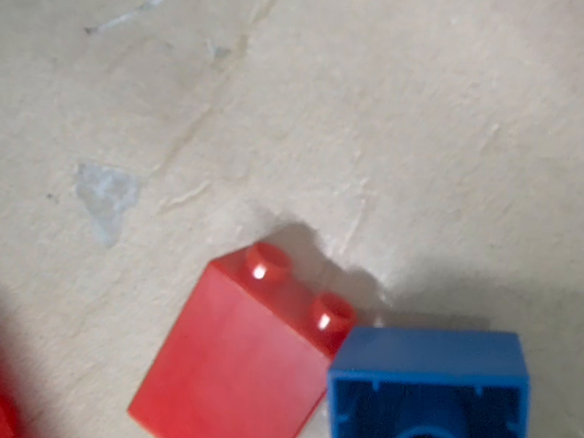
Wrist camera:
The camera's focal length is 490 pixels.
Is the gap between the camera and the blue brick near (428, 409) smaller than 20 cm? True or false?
True
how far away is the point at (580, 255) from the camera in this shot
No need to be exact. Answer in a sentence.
The depth of the point at (580, 255) is 8 cm.
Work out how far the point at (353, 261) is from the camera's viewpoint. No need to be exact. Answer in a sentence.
Looking through the camera, the point at (353, 261) is about 11 cm away.
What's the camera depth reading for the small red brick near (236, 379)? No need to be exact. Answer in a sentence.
Looking through the camera, the small red brick near (236, 379) is about 10 cm away.
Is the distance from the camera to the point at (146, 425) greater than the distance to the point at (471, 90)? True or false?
True
